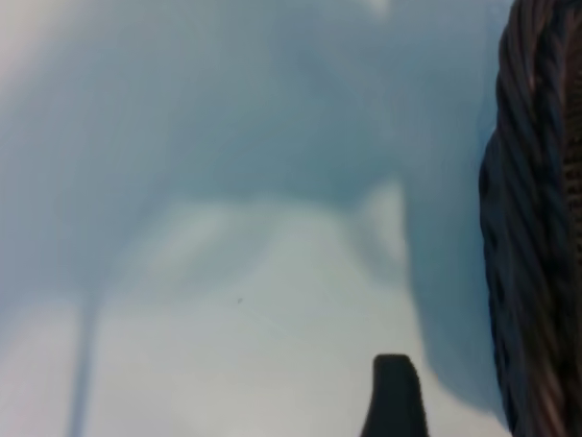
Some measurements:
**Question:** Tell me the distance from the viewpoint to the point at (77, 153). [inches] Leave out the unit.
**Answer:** 10.1

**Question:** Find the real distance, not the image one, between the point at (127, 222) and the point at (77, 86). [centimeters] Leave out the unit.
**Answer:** 6.7

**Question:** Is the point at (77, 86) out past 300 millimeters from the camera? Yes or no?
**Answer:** No.

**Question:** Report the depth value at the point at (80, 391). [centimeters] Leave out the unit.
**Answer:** 26.2

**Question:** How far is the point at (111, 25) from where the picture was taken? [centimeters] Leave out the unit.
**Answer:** 25.5

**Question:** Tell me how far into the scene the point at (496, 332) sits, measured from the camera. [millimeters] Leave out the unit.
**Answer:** 263

